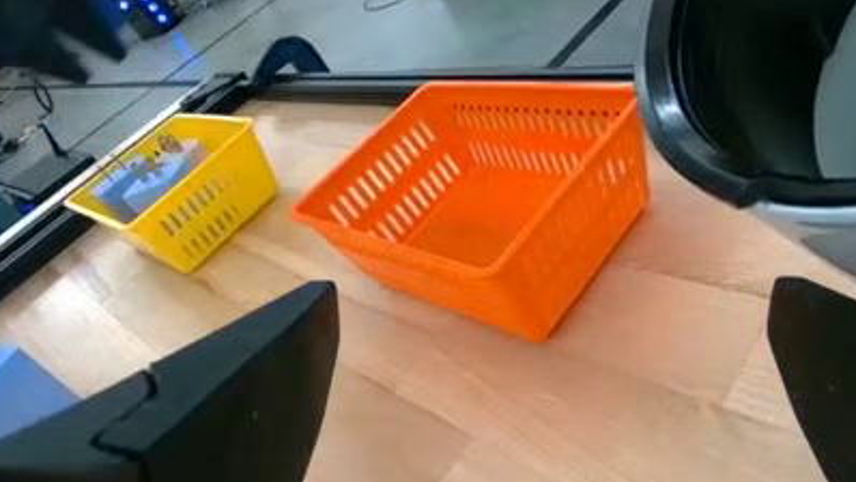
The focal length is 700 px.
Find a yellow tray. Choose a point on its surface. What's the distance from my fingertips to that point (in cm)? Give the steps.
Where the fingertips would meet: at (564, 310), depth ≈ 10.9 cm
Yellow tray: at (181, 183), depth ≈ 44.1 cm
Ahead = object depth − fingertip depth = 44.1 − 10.9 = 33.2 cm
Right of the fingertips ≈ -21.0 cm
Down from the fingertips ≈ -2.3 cm
Straight-line distance = √(ahead² + right² + down²) = √(33.2² + (-21.0)² + (-2.3)²) = 39.4 cm
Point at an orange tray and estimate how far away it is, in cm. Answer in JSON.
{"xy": [489, 207], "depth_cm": 37.0}
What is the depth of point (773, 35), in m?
0.130
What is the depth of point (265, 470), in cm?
8.1
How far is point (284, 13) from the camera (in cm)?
446.9
